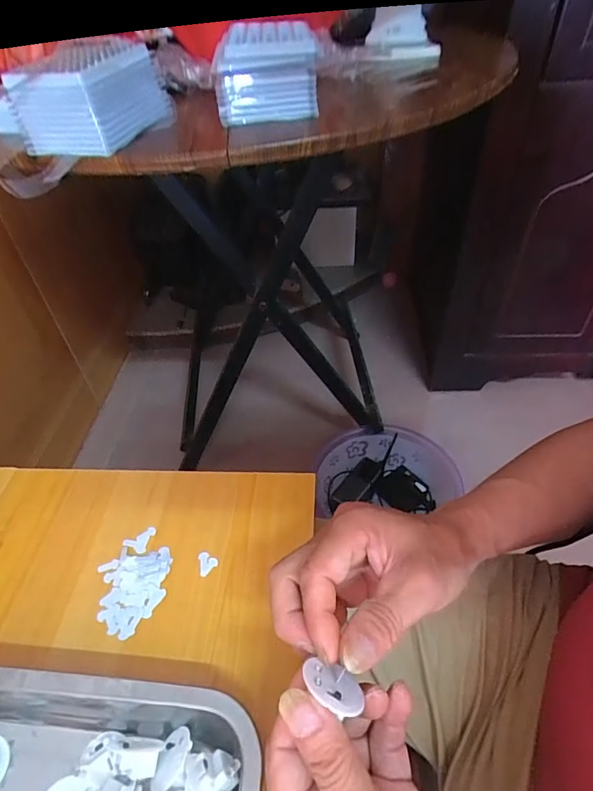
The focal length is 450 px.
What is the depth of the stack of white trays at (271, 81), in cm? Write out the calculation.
Endpoints: (264, 21), (263, 123)
True size ~ 9.3 cm
Size in the image = sqrt((264 - 263)**2 + (123 - 21)**2) = 102 px
Depth = focal length * true size / size in the image = 450 * 9.3 / 102 = 41.0 cm
